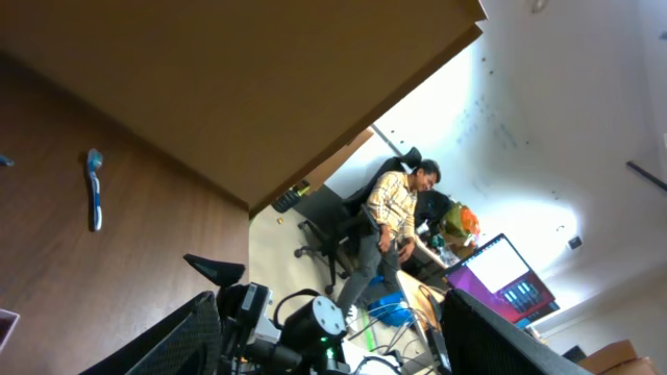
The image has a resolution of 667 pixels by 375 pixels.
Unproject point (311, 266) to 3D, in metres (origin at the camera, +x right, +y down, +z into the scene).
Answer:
(-0.207, 0.686, 2.986)

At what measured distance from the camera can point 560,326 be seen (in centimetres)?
381.0

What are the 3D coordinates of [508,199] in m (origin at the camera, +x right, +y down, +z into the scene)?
(1.738, 0.112, 3.376)

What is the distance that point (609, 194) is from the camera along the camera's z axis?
133.34 inches

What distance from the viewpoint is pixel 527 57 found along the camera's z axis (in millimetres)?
2669

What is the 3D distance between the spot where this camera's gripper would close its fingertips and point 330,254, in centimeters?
315.6

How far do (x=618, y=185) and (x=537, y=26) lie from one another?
1.935 m

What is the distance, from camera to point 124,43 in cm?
69.6

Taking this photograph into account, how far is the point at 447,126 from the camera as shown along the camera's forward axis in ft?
9.684

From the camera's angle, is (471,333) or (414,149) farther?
(414,149)

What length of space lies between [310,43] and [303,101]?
138mm

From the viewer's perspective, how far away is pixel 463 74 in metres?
2.726

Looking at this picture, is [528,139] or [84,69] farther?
[528,139]

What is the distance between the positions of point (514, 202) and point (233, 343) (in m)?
3.555

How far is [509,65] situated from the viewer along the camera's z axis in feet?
8.854

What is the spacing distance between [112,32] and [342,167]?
256.1 cm

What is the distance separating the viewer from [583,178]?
327.7 centimetres

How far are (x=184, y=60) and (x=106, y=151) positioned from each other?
253mm

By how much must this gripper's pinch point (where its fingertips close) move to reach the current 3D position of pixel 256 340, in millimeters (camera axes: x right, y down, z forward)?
(-101, 165, 346)

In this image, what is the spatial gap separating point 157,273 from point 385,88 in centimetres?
63.6

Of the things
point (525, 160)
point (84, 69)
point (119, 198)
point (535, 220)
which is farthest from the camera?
point (535, 220)

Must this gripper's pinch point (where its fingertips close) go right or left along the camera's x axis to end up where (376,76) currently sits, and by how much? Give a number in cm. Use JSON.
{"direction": "right", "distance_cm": 10.1}

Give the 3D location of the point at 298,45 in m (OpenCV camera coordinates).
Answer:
(-0.079, -0.313, 0.738)

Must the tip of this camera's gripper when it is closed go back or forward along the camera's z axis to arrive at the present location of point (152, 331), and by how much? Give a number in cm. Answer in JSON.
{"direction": "back", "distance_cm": 2.5}

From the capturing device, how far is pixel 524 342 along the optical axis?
0.205ft

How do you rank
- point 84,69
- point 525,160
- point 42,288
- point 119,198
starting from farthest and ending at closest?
point 525,160, point 84,69, point 119,198, point 42,288
